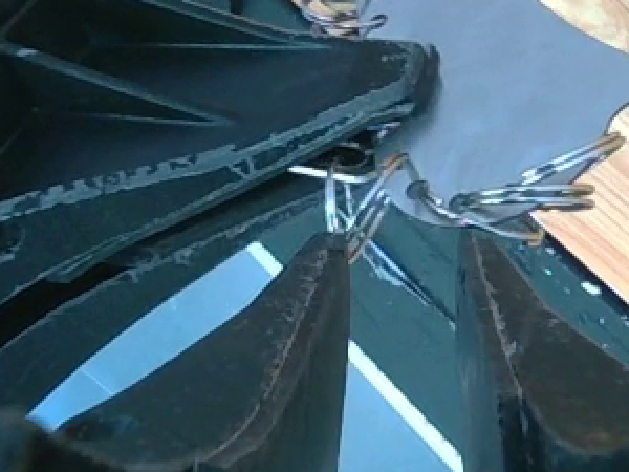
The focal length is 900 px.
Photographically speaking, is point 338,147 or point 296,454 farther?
point 338,147

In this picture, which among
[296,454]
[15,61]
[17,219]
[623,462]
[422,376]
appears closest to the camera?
[623,462]

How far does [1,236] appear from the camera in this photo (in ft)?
0.500

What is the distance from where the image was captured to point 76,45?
19.2 cm

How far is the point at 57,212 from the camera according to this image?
0.504ft

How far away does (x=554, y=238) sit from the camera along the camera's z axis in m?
0.346

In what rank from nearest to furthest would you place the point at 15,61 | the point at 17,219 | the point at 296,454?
the point at 296,454
the point at 17,219
the point at 15,61

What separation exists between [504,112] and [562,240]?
0.199 m

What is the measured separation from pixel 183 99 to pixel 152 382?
0.093 metres

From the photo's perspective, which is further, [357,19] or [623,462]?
[357,19]

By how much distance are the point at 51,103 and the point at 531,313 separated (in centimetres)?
11.6

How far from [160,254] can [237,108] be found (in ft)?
0.100

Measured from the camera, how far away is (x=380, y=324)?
0.425 m

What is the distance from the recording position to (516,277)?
0.372ft

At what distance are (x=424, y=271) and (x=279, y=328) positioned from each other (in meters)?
0.300

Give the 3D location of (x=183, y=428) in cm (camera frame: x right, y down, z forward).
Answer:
(-1.0, 1.5, 7.2)

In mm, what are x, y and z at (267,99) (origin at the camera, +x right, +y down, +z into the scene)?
(-8, -26, 168)

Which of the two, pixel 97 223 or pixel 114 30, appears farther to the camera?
pixel 114 30

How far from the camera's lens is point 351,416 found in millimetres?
463

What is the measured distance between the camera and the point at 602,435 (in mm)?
68

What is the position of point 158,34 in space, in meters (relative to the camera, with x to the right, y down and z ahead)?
(-0.032, -0.042, 0.187)

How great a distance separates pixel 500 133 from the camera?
15.5cm

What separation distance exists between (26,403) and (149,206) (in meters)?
0.045
